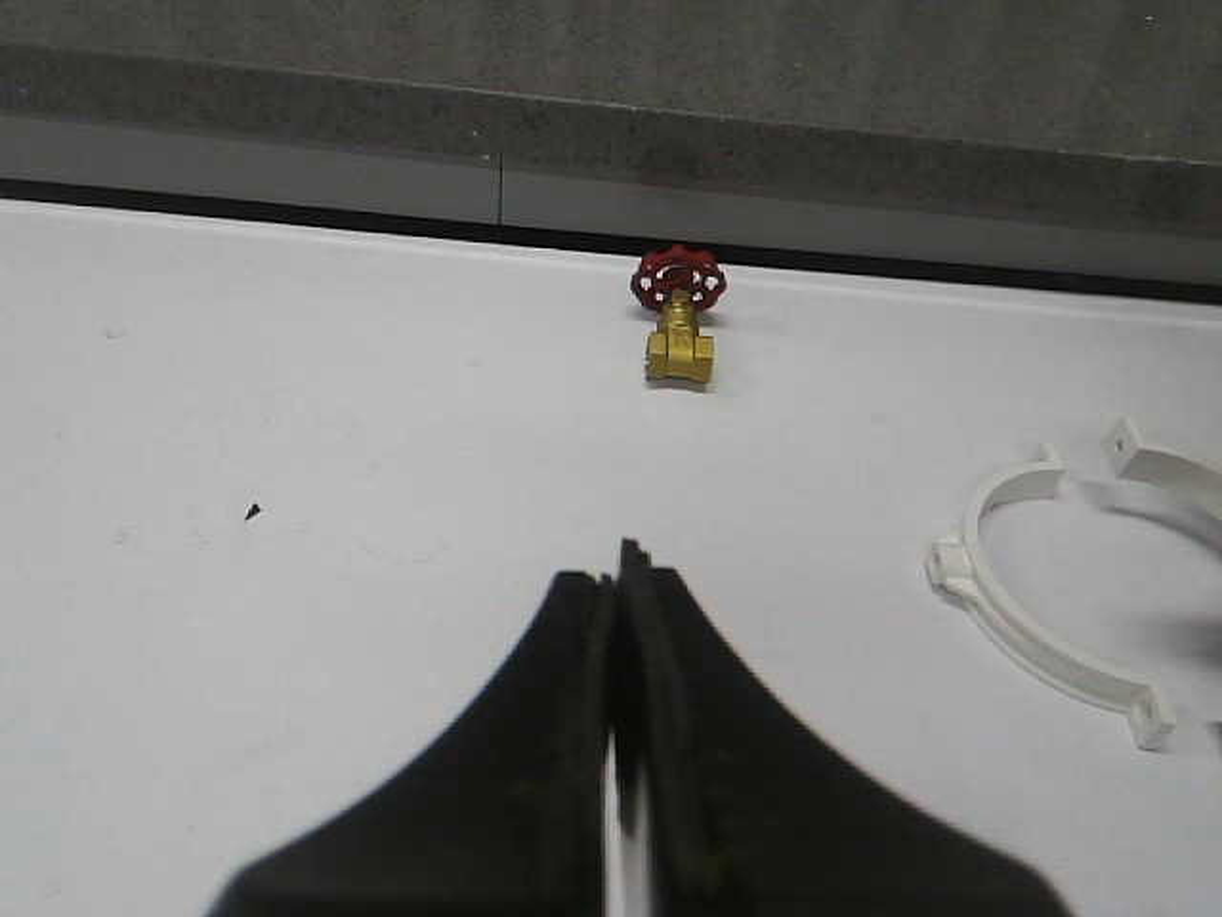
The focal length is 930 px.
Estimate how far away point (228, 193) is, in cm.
56.6
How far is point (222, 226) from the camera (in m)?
0.563
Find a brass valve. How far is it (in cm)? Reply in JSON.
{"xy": [676, 281], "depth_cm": 51.2}
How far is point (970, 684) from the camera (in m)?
0.372
